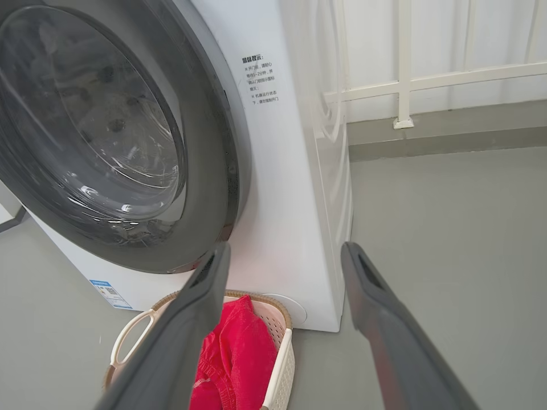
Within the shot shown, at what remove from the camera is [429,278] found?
644mm

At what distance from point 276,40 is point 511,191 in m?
0.92

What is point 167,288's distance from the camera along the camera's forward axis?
2.036 ft

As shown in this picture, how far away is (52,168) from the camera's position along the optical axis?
0.51 meters

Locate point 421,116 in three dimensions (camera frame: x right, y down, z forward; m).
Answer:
(0.684, -0.408, 1.305)

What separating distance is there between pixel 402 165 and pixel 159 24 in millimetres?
1047

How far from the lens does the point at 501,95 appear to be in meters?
1.21

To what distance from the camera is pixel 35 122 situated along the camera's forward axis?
47.8 cm

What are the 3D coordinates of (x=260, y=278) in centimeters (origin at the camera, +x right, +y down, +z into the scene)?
(-2.6, 13.8, 51.1)

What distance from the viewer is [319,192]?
412 mm

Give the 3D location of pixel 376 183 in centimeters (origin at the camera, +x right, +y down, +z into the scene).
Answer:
(38.9, -8.2, 106.1)

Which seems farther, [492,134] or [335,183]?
[492,134]

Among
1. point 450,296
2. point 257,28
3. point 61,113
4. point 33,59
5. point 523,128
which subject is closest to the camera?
point 257,28

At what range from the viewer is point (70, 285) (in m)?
0.97

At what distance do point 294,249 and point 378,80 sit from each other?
1.11 m

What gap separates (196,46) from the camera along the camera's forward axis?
28.0cm

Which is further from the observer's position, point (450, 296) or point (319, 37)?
point (450, 296)

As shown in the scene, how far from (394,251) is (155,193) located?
60.6cm

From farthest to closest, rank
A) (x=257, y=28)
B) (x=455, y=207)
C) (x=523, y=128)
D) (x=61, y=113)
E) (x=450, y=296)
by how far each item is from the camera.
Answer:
1. (x=523, y=128)
2. (x=455, y=207)
3. (x=450, y=296)
4. (x=61, y=113)
5. (x=257, y=28)

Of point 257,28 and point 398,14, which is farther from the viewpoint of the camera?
point 398,14

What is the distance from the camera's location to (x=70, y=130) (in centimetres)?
48.6

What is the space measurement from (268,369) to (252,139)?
1.221 feet

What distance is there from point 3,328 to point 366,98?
167.4 centimetres
